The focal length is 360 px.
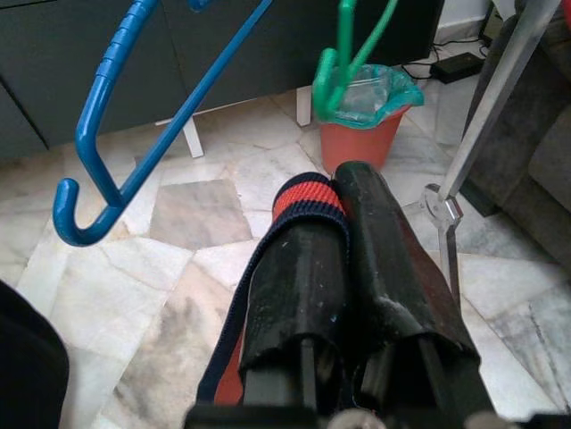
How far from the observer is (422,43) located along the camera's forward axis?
108.7 cm

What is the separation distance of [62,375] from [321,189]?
0.843 m

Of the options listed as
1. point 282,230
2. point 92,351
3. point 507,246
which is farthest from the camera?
point 507,246

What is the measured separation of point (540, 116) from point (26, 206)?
53.41 inches

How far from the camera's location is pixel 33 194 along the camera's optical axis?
3.636 ft

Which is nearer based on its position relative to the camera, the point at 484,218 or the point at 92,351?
the point at 92,351

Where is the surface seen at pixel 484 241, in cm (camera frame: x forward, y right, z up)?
(94.2, 51.7, -8.5)

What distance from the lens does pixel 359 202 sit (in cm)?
7.3

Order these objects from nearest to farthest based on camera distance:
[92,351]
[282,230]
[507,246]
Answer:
[282,230] → [92,351] → [507,246]

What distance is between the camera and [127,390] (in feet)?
2.419

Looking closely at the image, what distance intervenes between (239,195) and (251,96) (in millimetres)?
283

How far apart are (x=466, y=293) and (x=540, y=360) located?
0.613 ft

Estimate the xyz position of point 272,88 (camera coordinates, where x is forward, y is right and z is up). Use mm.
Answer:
(1021, -43, 341)

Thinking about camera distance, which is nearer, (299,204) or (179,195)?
(299,204)

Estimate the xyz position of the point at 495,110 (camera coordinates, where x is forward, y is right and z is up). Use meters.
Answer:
(0.449, 0.260, 0.123)

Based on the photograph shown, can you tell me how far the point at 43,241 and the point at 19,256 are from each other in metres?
0.065

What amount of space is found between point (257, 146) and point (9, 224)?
2.532ft

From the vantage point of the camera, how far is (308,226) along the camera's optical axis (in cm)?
6.5

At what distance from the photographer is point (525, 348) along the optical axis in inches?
30.29

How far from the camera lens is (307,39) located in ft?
3.107

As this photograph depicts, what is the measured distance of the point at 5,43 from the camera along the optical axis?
72.7 centimetres

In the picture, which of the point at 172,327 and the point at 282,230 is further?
the point at 172,327

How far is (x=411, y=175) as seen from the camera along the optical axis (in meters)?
1.107
